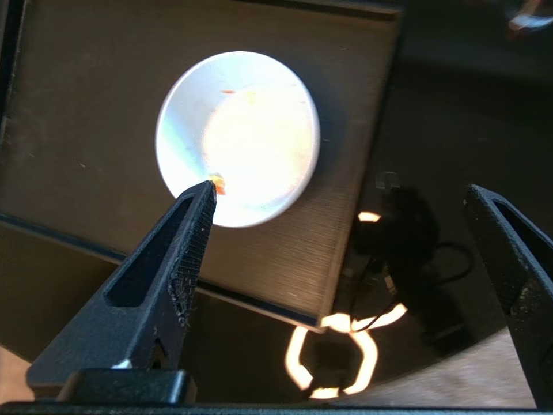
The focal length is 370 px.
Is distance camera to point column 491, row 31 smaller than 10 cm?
no
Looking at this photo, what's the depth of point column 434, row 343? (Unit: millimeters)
271 mm
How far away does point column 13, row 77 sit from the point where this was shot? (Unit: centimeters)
40.9 cm
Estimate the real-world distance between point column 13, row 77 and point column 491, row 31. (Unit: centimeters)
45.3 cm
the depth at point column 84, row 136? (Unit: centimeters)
37.4 cm
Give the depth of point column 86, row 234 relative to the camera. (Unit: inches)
14.7 in
